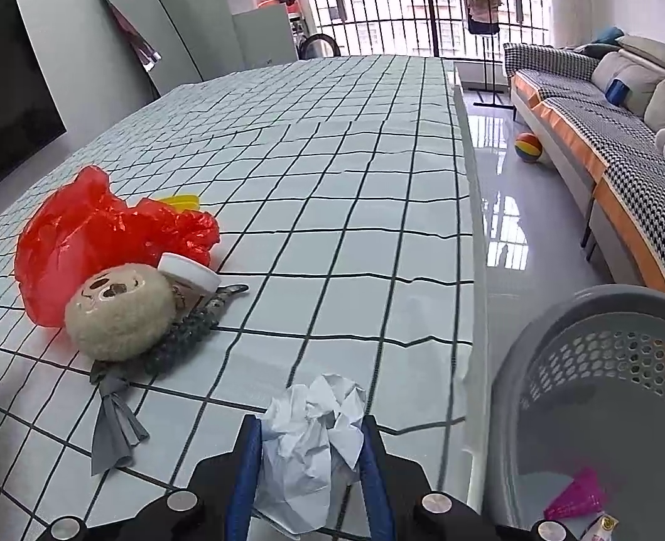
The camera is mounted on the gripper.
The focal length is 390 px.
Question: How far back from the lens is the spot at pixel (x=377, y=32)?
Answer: About 3346 millimeters.

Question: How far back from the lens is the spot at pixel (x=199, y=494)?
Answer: About 73 millimeters.

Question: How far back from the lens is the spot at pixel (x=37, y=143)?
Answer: About 1240 millimeters.

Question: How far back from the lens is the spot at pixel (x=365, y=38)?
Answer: About 3401 millimeters.

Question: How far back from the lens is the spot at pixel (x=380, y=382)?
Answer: About 167 millimeters.

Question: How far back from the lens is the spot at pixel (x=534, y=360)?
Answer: About 201 millimeters.

